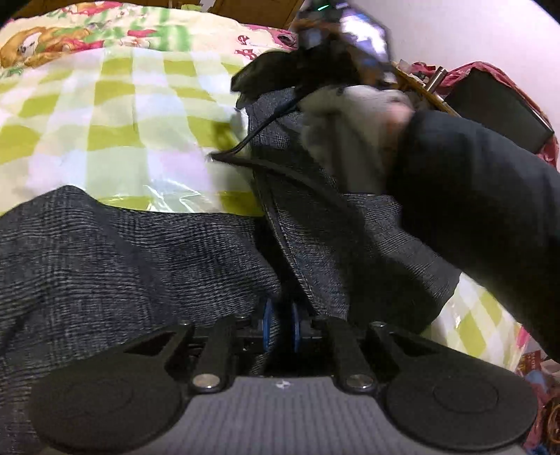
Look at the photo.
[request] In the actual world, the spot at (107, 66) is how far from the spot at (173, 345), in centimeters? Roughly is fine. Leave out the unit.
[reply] 44
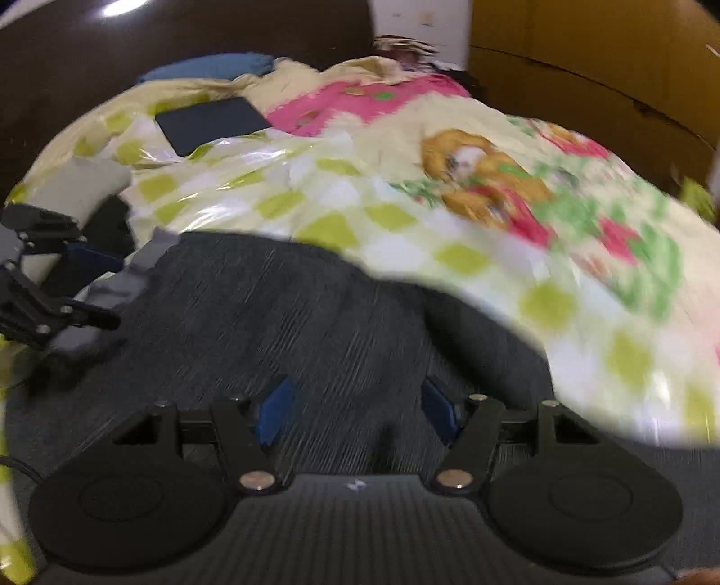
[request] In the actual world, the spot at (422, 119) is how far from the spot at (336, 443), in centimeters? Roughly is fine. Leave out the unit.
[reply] 69
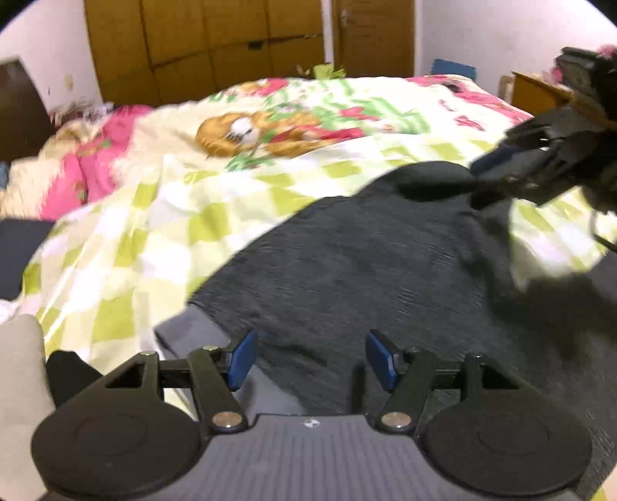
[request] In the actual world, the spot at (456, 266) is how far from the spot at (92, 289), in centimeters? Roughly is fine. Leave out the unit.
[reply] 38
